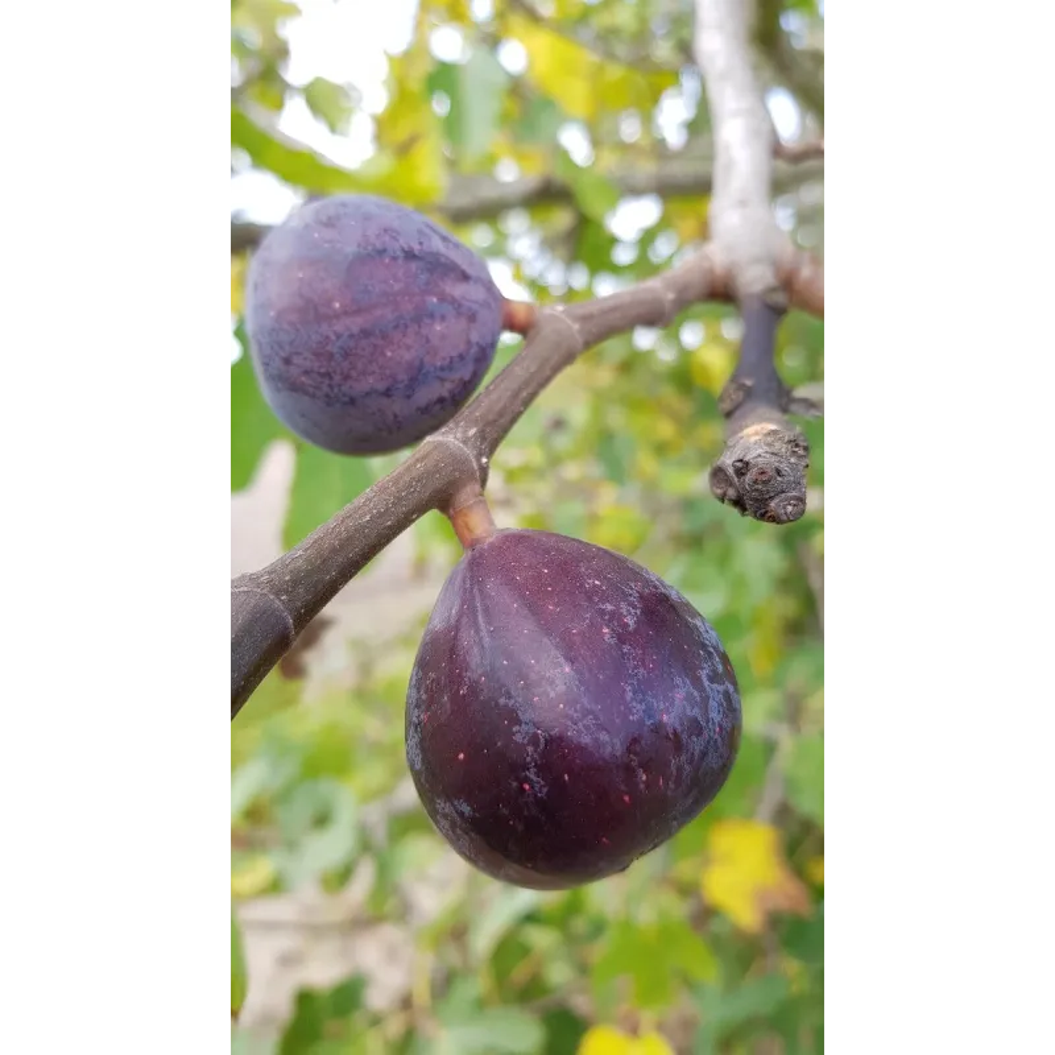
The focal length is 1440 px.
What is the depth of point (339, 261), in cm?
24.0
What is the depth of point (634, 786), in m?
0.204
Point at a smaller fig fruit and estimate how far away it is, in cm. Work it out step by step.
Location: (367, 325)
Opposite edges: (290, 216), (441, 425)
Size in the image = √((441 - 290)² + (425 - 216)²) = 258 px
Real size ≈ 4.4 cm
Distance = focal length · real size / size in the image = 1440 · 4.4 / 258 = 24.6 cm
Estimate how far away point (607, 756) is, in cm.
20.3
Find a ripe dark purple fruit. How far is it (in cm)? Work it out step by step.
Location: (565, 710)
Opposite edges: (546, 533), (583, 881)
Size in the image = √((583 - 546)² + (881 - 533)²) = 350 px
Real size ≈ 5.1 cm
Distance = focal length · real size / size in the image = 1440 · 5.1 / 350 = 21.0 cm
